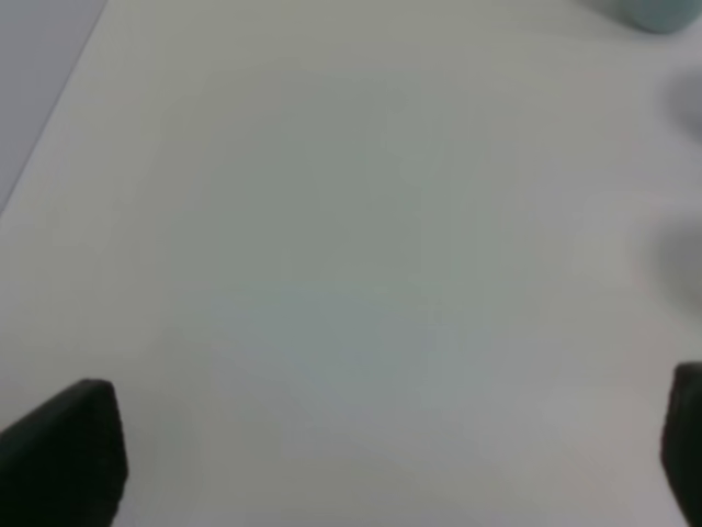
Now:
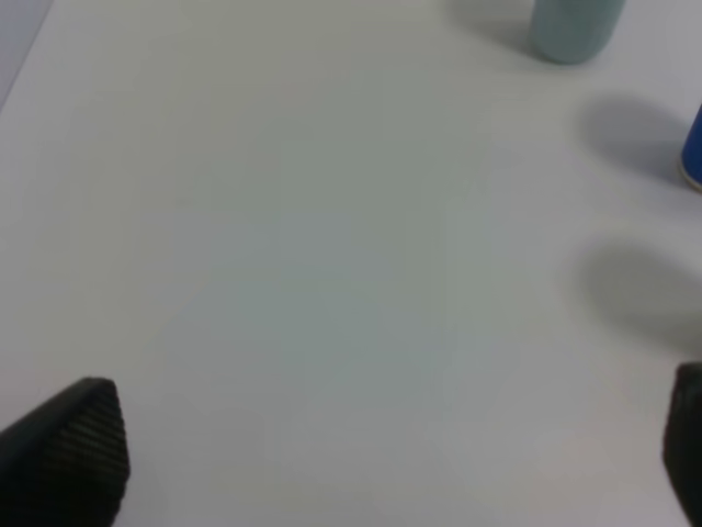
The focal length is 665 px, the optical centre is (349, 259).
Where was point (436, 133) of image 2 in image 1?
[516, 95]
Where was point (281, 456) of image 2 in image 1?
[346, 401]
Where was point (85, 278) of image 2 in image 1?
[164, 215]
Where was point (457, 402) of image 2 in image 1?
[523, 365]
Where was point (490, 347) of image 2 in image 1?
[560, 315]
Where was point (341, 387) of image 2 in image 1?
[407, 340]
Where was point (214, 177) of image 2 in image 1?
[291, 126]
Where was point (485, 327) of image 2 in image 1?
[555, 295]
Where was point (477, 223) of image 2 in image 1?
[554, 190]
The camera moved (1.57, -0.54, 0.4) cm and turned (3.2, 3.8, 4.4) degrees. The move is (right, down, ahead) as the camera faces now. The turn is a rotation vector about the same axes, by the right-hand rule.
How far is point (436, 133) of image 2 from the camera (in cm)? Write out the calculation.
Match in image 1: (516, 95)
Lens distortion: small
Corrected for the turn = (516, 95) rotated by (-3.2, -3.8, -4.4) degrees = (457, 126)
Parallax in x = 457 - 436 = 21 px
Pixels from centre = 457 - 349 = 108 px
Depth = (focal length * move right - pixels from centre * move ahead) / parallax = (665 * 1.57 - 108 * 0.4) / 21 = (1044.05 - 43.2) / 21 = 1000.85 / 21 = 47.7 cm
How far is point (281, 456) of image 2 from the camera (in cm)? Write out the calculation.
Match in image 1: (346, 401)
Lens distortion: small
Corrected for the turn = (346, 401) rotated by (-3.2, -3.8, -4.4) degrees = (314, 442)
Parallax in x = 314 - 281 = 33 px
Pixels from centre = 314 - 349 = -35 px
Depth = (focal length * move right - pixels from centre * move ahead) / parallax = (665 * 1.57 - (-35) * 0.4) / 33 = (1044.05 - (-14)) / 33 = 1058.05 / 33 = 32.1 cm
